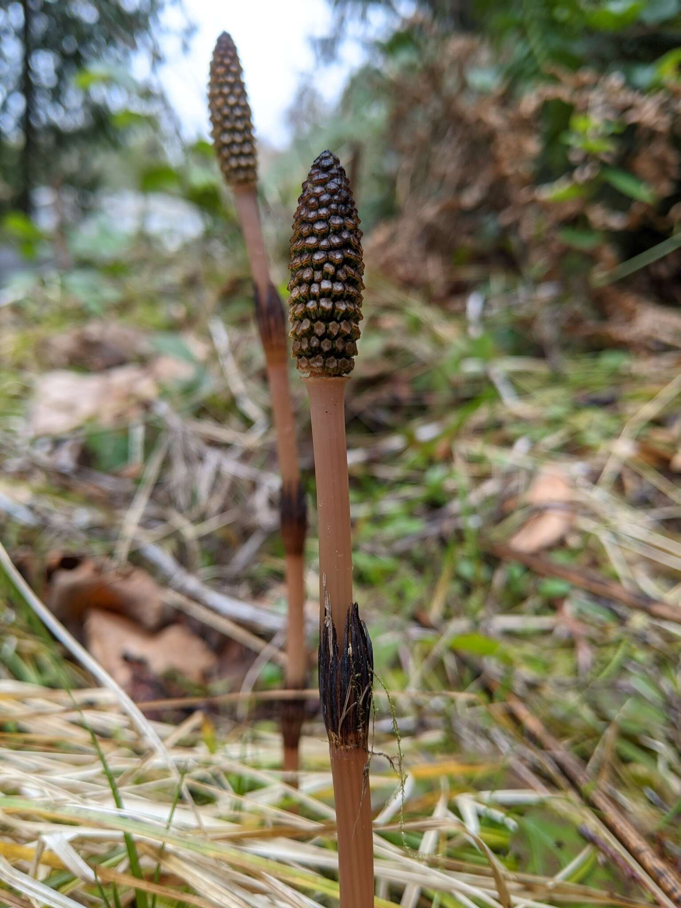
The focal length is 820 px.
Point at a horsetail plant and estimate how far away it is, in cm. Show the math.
Pixel: (273, 342)
Endpoints: (224, 32), (295, 767)
Size in pixels = √((295 - 224)² + (767 - 32)²) = 738 px
Physical size ≈ 12.1 cm
Depth = focal length · physical size / size in pixels = 820 · 12.1 / 738 = 13.4 cm
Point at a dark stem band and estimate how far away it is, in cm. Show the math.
Pixel: (346, 680)
Endpoints: (348, 609), (348, 745)
Size in pixels = 745 - 609 = 136 px
Physical size ≈ 1.7 cm
Depth = focal length · physical size / size in pixels = 820 · 1.7 / 136 = 10.2 cm
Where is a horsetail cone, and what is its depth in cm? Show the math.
Pixel: (326, 273)
Endpoints: (324, 377), (328, 152)
Size in pixels = √((328 - 324)² + (377 - 152)²) = 225 px
Physical size ≈ 2.6 cm
Depth = focal length · physical size / size in pixels = 820 · 2.6 / 225 = 9.5 cm
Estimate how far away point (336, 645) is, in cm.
10.3
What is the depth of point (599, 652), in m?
0.188
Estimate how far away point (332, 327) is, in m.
0.095
